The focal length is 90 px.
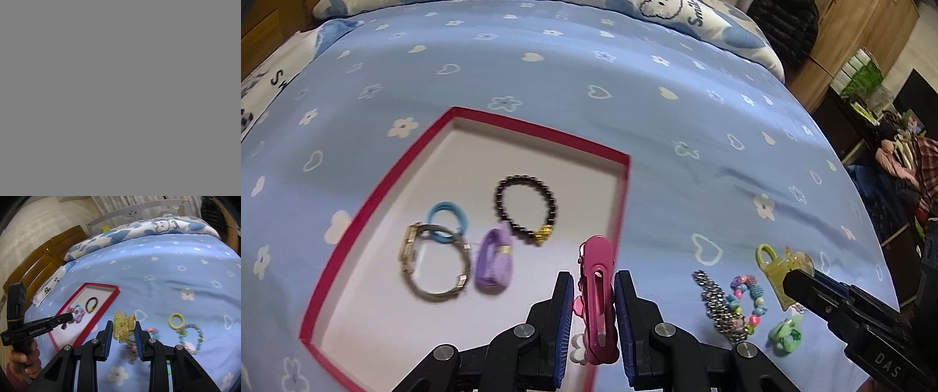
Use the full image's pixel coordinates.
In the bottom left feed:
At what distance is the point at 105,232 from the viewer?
38.97 inches

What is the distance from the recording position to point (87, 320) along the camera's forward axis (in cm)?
27.9

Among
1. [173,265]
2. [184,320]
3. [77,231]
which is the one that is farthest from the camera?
[77,231]

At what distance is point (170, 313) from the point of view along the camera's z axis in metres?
0.200

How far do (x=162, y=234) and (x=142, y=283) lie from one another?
2.431 ft

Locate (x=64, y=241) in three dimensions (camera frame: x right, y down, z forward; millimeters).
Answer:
(-976, -955, 1098)

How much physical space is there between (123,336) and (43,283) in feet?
4.534

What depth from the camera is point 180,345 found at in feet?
0.202

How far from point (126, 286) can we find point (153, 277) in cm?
10.0

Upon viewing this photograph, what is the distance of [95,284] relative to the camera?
0.380 meters

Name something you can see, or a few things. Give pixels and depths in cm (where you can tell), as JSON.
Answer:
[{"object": "wooden headboard", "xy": [37, 263]}, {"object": "yellow hair tie", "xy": [176, 321]}, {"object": "tray", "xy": [110, 298], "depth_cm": 28.6}]

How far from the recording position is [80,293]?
0.411m

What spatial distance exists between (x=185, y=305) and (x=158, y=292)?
0.291 feet

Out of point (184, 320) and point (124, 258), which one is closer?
point (184, 320)

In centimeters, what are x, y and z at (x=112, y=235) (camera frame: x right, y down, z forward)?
(-10.6, -69.9, 84.4)

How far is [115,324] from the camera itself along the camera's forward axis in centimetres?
12.9

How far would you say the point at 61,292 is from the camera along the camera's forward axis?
1.846ft

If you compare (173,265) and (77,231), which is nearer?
(173,265)
